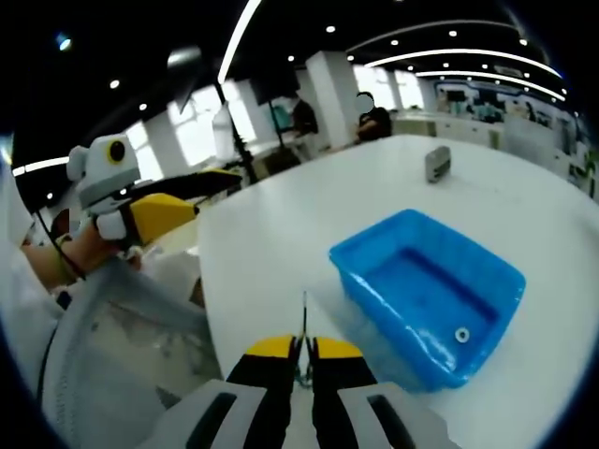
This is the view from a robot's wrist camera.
Tell me the distance from the viewpoint to the point at [306, 67]. Roughly is fine. Spell it out.
Answer: one hundred thirty inches
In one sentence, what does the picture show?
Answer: It shows a wide-angle view from a gripper over a white table with a blue plastic container on it, in a large indoor workspace.
Which is the more faraway one, the point at [334, 268] or the blue container at pixel [374, 309]?
Answer: the point at [334, 268]
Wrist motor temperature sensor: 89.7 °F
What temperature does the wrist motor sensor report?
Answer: 89.7 °F
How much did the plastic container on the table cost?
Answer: The photo can't show that.
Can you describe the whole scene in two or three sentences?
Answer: A gripper with yellow and black fingers points over a white table that holds a blue plastic container and a small grey object. On the left, a hand is near another yellow and black gripper device. Behind the table is a large room with bright windows, lit ceiling strips and a few people.
